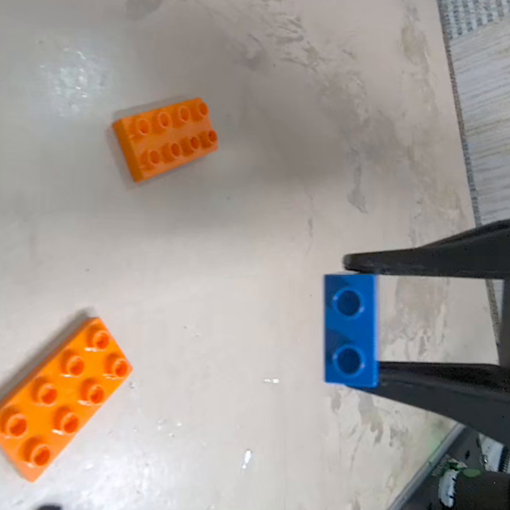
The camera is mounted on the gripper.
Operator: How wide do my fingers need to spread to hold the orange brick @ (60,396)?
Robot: 3.0 centimeters
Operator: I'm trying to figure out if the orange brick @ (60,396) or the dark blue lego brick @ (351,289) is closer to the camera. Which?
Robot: the dark blue lego brick
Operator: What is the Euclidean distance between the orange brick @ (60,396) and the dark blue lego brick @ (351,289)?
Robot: 13.1 centimeters
